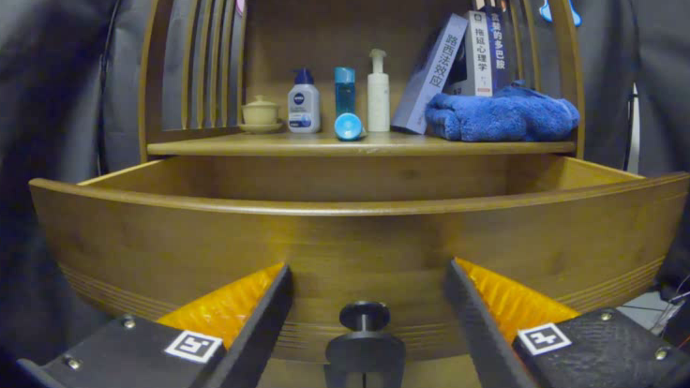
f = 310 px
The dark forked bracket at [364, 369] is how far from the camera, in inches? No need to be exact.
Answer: Close to 5in.
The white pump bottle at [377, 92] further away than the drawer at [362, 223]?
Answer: Yes
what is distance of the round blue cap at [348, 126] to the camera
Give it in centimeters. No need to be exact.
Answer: The camera is 33cm from the round blue cap at [348, 126].
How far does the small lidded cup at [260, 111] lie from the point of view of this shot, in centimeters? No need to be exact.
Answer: 54cm or so.
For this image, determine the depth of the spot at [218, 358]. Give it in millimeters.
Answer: 73mm or so.
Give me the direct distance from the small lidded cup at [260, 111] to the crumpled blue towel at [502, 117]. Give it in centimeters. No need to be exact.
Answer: Best guess: 43cm.
